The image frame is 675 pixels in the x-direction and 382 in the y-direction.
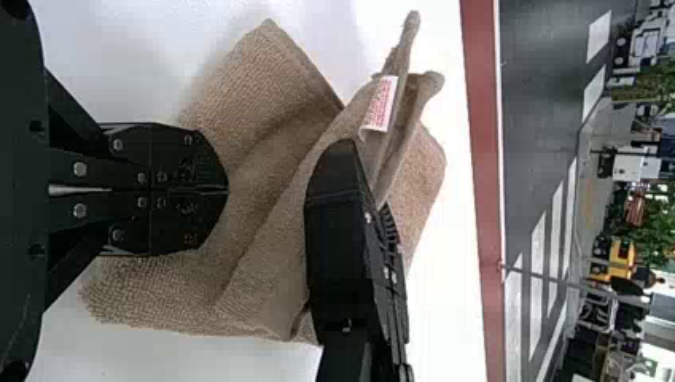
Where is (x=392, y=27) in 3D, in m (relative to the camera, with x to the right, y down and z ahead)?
(0.049, -0.145, 0.307)

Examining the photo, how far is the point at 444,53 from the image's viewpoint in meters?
0.365

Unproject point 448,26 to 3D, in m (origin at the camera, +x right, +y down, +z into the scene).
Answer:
(0.116, -0.172, 0.360)

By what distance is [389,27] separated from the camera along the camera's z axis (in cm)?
30.3

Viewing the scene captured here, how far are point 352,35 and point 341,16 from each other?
1.8cm

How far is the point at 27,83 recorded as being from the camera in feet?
0.303

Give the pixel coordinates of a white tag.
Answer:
(381, 104)

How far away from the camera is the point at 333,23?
260 millimetres

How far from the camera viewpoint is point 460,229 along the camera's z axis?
0.454 m

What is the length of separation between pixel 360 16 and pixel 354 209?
196 mm

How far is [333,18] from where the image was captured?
259mm

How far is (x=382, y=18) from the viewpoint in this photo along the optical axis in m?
0.294

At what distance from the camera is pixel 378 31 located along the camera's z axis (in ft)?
0.962
